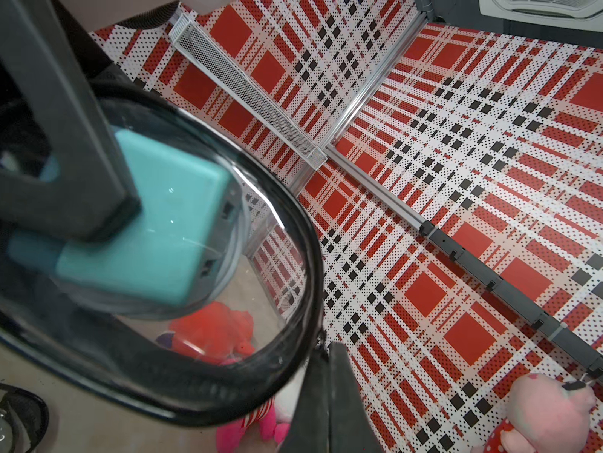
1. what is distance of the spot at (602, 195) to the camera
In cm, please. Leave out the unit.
40.0
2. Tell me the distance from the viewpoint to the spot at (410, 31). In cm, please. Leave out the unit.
75.4
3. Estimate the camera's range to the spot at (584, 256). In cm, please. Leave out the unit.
39.6
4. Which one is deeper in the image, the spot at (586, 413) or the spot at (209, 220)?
spot at (586, 413)
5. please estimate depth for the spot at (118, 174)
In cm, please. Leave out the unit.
6.5
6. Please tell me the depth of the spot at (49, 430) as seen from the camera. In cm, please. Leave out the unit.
30.4
